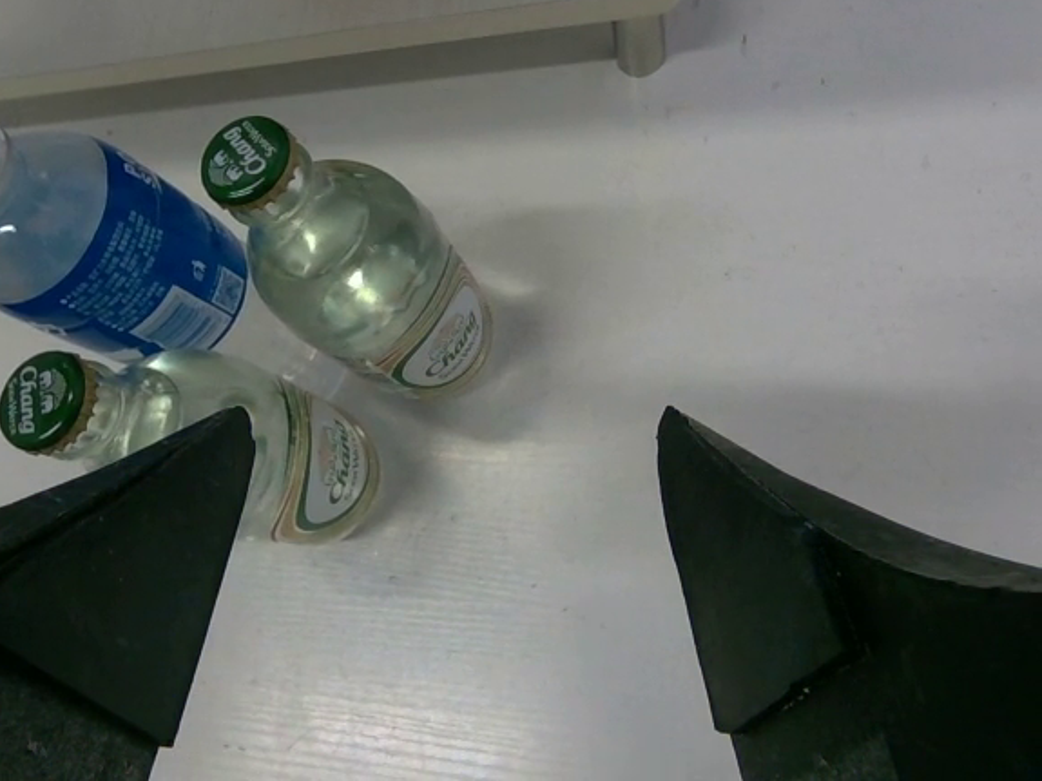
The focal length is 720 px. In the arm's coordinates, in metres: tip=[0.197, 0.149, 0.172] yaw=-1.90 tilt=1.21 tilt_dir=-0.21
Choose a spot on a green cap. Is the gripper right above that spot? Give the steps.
Green cap: at (49, 392)
Going straight down, the gripper lands at: (582, 505)
Offset right in the picture ≈ -0.110 m
Offset up in the picture ≈ 0.014 m
Picture right, in the arm's axes = (cos(yaw), sin(yaw)) = (cos(-1.90), sin(-1.90)) = (-0.323, -0.946)
Picture up, in the arm's axes = (-sin(yaw), cos(yaw)) = (0.946, -0.323)
Move = offset right × picture right + offset up × picture up = -0.110 × (-0.323, -0.946) + 0.014 × (0.946, -0.323) = (0.049, 0.100) m
Target = tip + move = (0.197, 0.149) + (0.049, 0.100) = (0.246, 0.249) m
Distance to move = √(0.049² + 0.100²) = 0.111 m
Lined up (within 0.02 m)? 0.111 ≥ 0.02, so no
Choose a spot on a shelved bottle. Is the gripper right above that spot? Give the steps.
Shelved bottle: at (69, 236)
Going straight down, the gripper lands at: (582, 505)
Offset right in the picture ≈ -0.116 m
Offset up in the picture ≈ 0.061 m
Picture right, in the arm's axes = (cos(yaw), sin(yaw)) = (cos(-1.90), sin(-1.90)) = (-0.323, -0.946)
Picture up, in the arm's axes = (-sin(yaw), cos(yaw)) = (0.946, -0.323)
Move = offset right × picture right + offset up × picture up = -0.116 × (-0.323, -0.946) + 0.061 × (0.946, -0.323) = (0.095, 0.090) m
Target = tip + move = (0.197, 0.149) + (0.095, 0.090) = (0.292, 0.239) m
Distance to move = √(0.095² + 0.090²) = 0.131 m
Lined up (within 0.02 m)? 0.131 ≥ 0.02, so no
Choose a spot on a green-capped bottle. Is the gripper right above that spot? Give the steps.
Green-capped bottle: at (356, 265)
Going straight down, the gripper lands at: (582, 505)
Offset right in the picture ≈ -0.046 m
Offset up in the picture ≈ 0.060 m
Picture right, in the arm's axes = (cos(yaw), sin(yaw)) = (cos(-1.90), sin(-1.90)) = (-0.323, -0.946)
Picture up, in the arm's axes = (-sin(yaw), cos(yaw)) = (0.946, -0.323)
Move = offset right × picture right + offset up × picture up = -0.046 × (-0.323, -0.946) + 0.060 × (0.946, -0.323) = (0.072, 0.024) m
Target = tip + move = (0.197, 0.149) + (0.072, 0.024) = (0.269, 0.173) m
Distance to move = √(0.072² + 0.024²) = 0.076 m
Lined up (within 0.02 m)? 0.076 ≥ 0.02, so no
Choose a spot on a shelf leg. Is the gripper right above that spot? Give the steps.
Shelf leg: at (633, 38)
Going straight down, the gripper lands at: (582, 505)
Offset right in the picture ≈ 0.037 m
Offset up in the picture ≈ 0.211 m
Picture right, in the arm's axes = (cos(yaw), sin(yaw)) = (cos(-1.90), sin(-1.90)) = (-0.323, -0.946)
Picture up, in the arm's axes = (-sin(yaw), cos(yaw)) = (0.946, -0.323)
Move = offset right × picture right + offset up × picture up = 0.037 × (-0.323, -0.946) + 0.211 × (0.946, -0.323) = (0.188, -0.103) m
Target = tip + move = (0.197, 0.149) + (0.188, -0.103) = (0.385, 0.046) m
Distance to move = √(0.188² + (-0.103)²) = 0.214 m
Lined up (within 0.02 m)? 0.214 ≥ 0.02, so no
